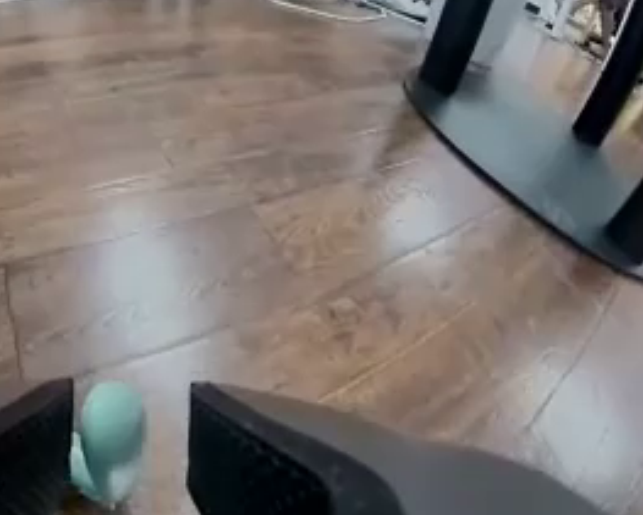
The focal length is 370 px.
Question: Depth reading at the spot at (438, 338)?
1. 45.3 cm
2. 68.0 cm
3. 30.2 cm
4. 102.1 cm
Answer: 3

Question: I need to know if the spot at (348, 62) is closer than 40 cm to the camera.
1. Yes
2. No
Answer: 2

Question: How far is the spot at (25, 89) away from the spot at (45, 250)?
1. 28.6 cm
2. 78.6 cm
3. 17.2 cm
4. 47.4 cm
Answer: 1

